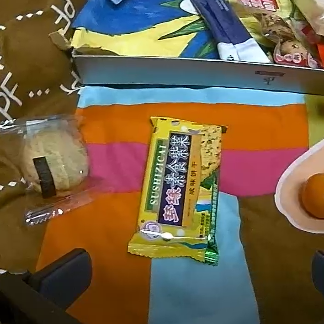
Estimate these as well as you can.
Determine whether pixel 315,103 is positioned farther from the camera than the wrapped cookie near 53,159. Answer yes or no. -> Yes.
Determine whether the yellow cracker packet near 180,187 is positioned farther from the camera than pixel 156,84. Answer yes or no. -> No.
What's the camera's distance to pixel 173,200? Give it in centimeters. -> Approx. 22.6 cm.
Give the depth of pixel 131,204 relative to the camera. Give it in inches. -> Approx. 9.3 in.
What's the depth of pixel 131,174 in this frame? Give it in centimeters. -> Approx. 24.9 cm.
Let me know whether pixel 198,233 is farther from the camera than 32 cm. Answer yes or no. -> No.
